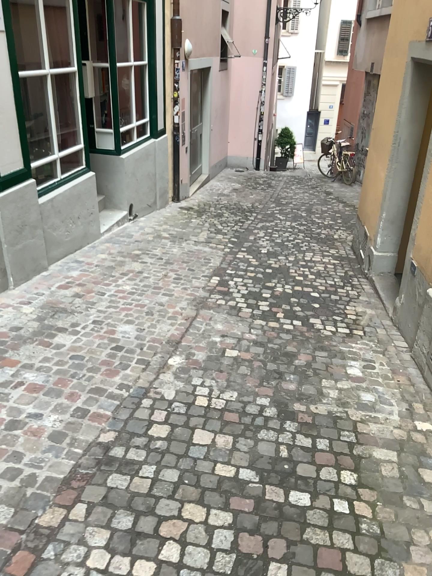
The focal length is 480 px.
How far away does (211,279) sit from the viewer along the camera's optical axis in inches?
176

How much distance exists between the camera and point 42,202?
14.1 feet

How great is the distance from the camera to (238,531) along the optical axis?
187 centimetres

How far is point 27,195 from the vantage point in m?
3.95

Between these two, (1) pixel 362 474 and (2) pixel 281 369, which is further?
(2) pixel 281 369

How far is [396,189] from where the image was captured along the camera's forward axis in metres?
4.52

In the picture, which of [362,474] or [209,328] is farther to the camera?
[209,328]

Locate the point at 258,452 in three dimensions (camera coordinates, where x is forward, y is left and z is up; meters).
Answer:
(2.34, -0.21, -0.83)

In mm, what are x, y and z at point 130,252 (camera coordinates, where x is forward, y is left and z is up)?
(4902, 866, 304)

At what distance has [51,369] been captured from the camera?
9.41 feet

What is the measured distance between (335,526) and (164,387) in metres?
1.25

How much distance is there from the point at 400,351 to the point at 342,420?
3.53 ft

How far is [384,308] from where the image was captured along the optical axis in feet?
13.6

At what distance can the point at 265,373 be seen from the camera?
304 cm

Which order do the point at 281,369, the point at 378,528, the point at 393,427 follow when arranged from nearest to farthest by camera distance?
1. the point at 378,528
2. the point at 393,427
3. the point at 281,369

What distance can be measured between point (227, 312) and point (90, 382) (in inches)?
54.5

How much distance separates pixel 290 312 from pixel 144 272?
4.70ft

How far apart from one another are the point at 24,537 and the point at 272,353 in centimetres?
192

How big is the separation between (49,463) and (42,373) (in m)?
0.76

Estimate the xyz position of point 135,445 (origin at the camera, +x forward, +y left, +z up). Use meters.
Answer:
(2.32, 0.39, -0.79)

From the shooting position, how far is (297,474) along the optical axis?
221cm

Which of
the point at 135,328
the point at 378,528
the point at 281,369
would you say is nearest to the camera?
the point at 378,528
